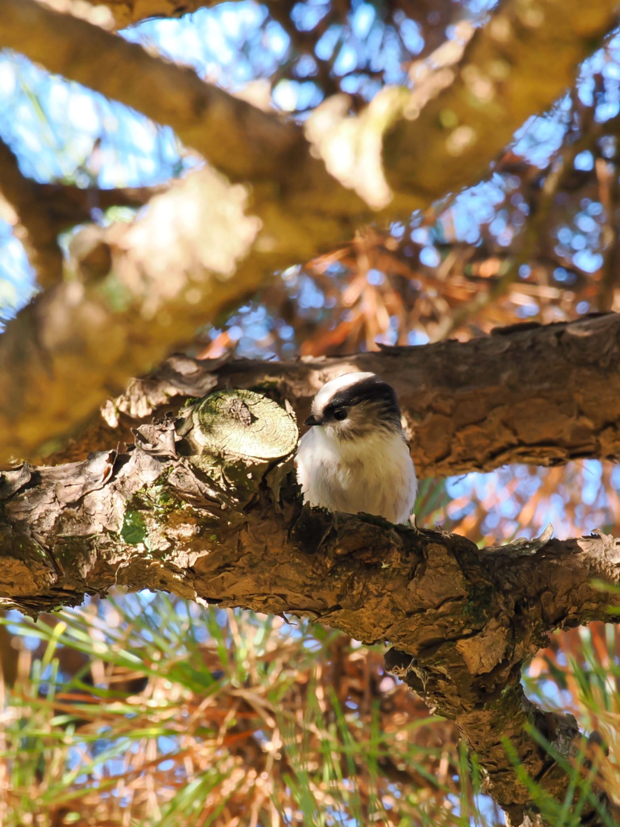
To pick up the small bird seen at (356,451), how wide is it across?
A) 37 millimetres
B) 53 millimetres
Answer: B)
Tell me the distance from the viewpoint to the small bird seen at (356,451).
A) 272 millimetres
B) 129 millimetres
C) 572 millimetres
Answer: C)
